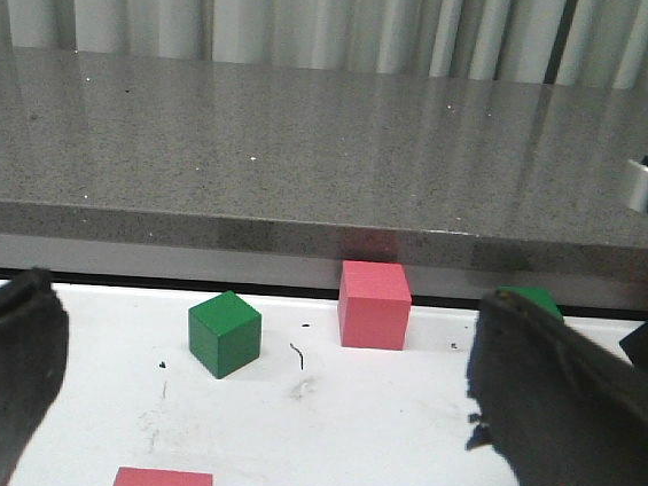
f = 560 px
Q: Ignore everything else; how wide is the pink cube at (374, 307)? Answer in mm.
A: about 68 mm
Q: Give the depth of the pink cube at (374, 307) relative to the camera. Answer in mm.
A: about 521 mm
